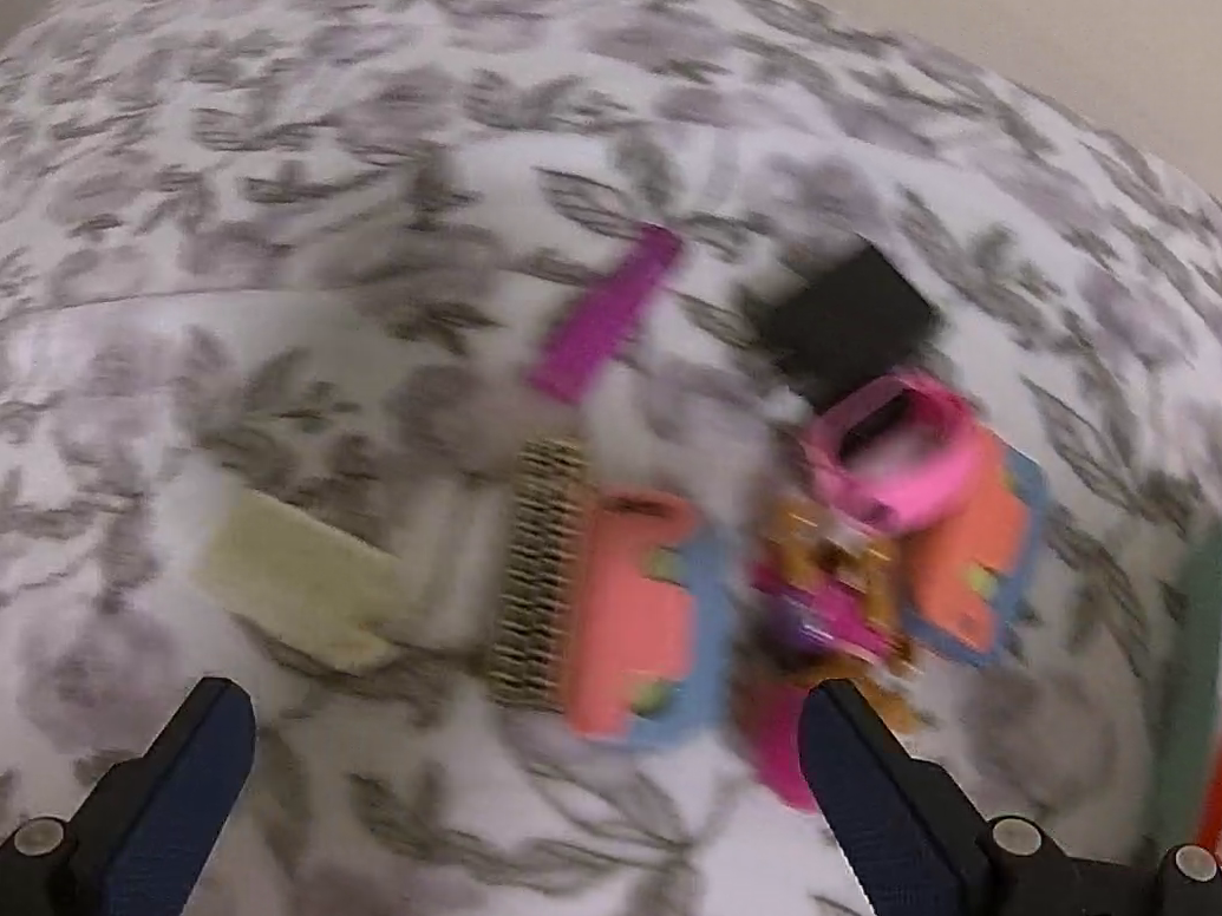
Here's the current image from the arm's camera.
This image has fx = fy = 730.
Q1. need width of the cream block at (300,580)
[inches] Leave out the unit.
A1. 1.6

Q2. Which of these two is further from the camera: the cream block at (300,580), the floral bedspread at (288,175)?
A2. floral bedspread

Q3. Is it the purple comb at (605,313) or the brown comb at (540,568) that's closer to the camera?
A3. brown comb

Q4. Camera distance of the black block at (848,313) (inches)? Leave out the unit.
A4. 8.4

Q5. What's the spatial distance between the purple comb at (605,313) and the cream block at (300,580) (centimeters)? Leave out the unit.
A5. 13.5

